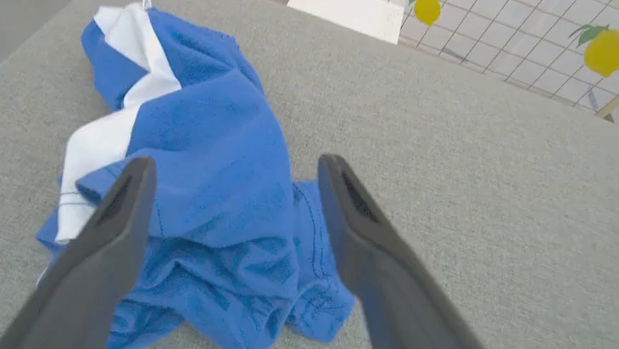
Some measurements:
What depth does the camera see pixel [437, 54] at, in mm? It's roughly 940 millimetres from the lens.
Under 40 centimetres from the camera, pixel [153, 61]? Yes
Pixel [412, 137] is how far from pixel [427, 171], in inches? The distance is about 1.3 inches.
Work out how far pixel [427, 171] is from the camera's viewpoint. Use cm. It's roughly 31.6 centimetres from the lens.
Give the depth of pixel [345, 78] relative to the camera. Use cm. Somewhere near 35.3 centimetres.
